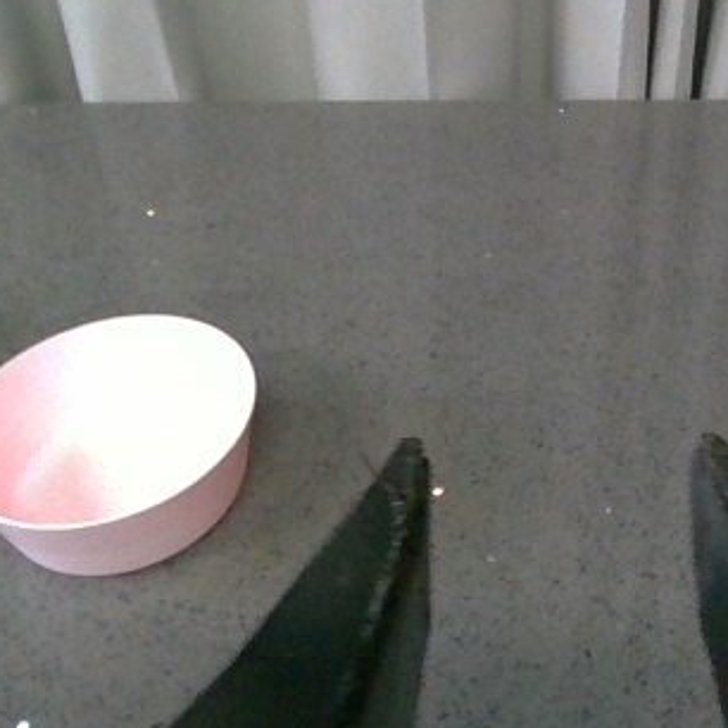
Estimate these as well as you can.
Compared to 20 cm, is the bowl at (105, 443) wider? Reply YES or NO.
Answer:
NO
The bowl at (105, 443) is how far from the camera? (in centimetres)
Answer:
around 41.7 cm
